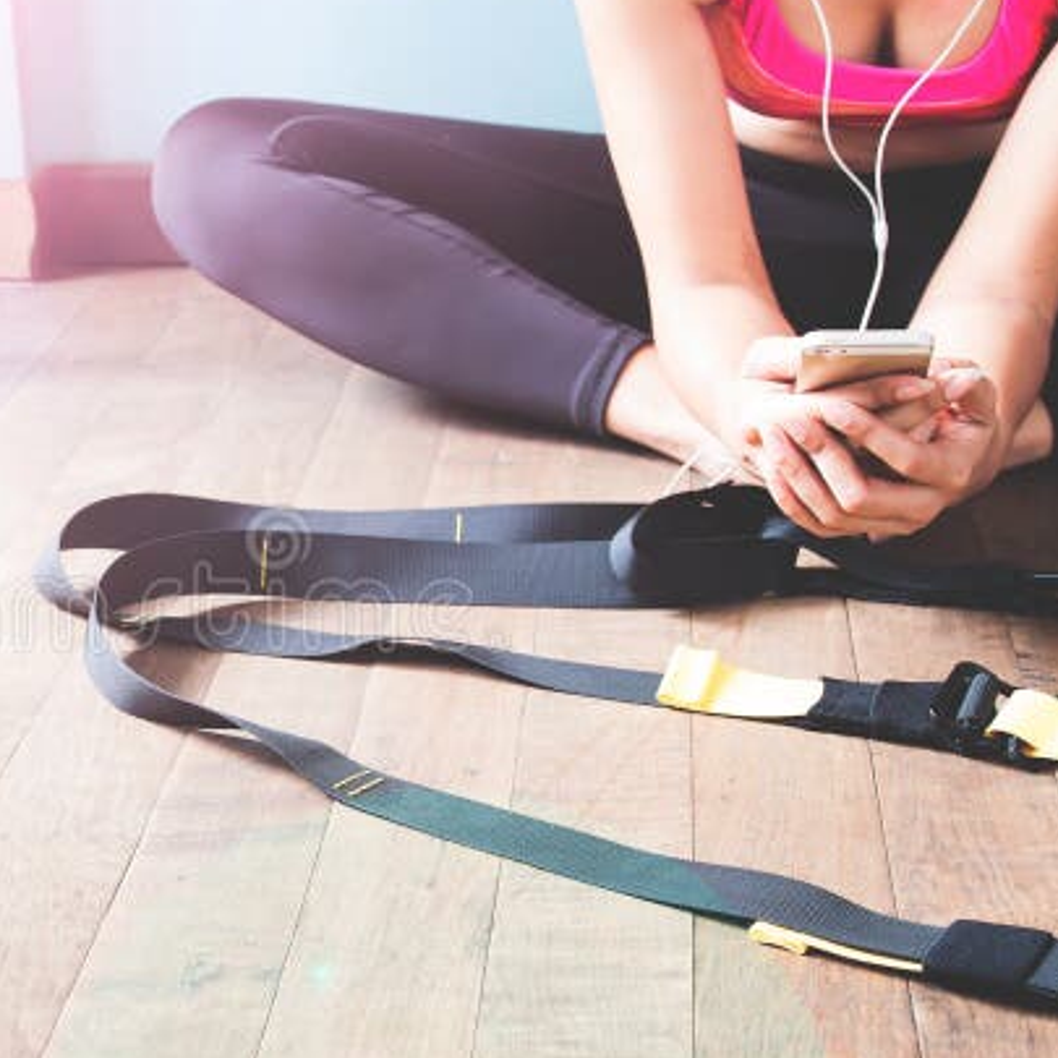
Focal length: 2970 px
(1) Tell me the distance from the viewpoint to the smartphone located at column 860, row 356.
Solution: approx. 55.8 in
